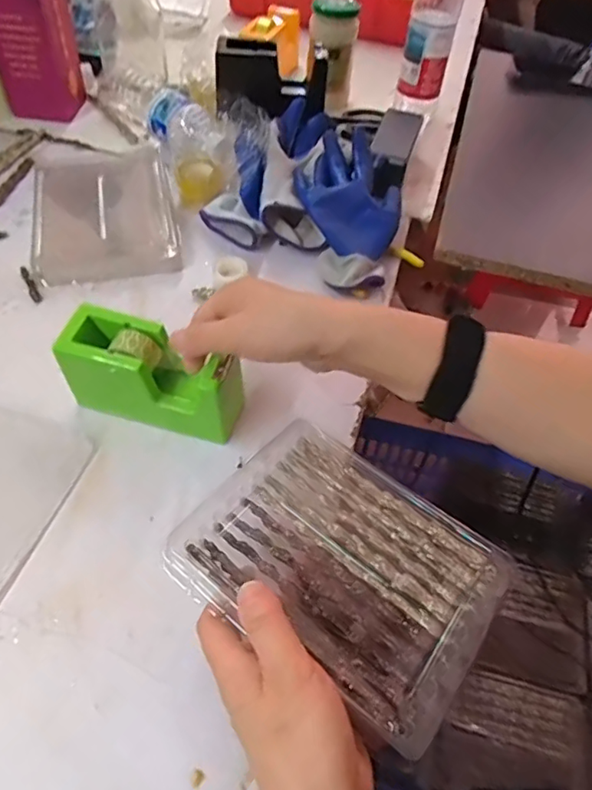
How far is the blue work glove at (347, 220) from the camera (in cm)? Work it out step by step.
Edges: (327, 130), (378, 287)
Actual size ≈ 17.4 cm
Size in pixels = √((378 − 327)² + (287 − 130)²) = 165 px
Focal length ≈ 560 px
Distance from the camera = focal length × actual size / size in pixels = 560 × 17.4 / 165 = 59.1 cm
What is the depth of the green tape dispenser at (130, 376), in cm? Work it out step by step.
Edges: (53, 347), (244, 399)
Actual size ≈ 15.2 cm
Size in pixels = √((244 − 53)² + (399 − 347)²) = 198 px
Distance from the camera = focal length × actual size / size in pixels = 560 × 15.2 / 198 = 43.0 cm
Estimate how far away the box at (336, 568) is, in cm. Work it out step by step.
Edges: (203, 500), (463, 681)
Actual size ≈ 19.9 cm
Size in pixels = √((463 − 203)² + (681 − 500)²) = 317 px
Distance from the camera = focal length × actual size / size in pixels = 560 × 19.9 / 317 = 35.2 cm
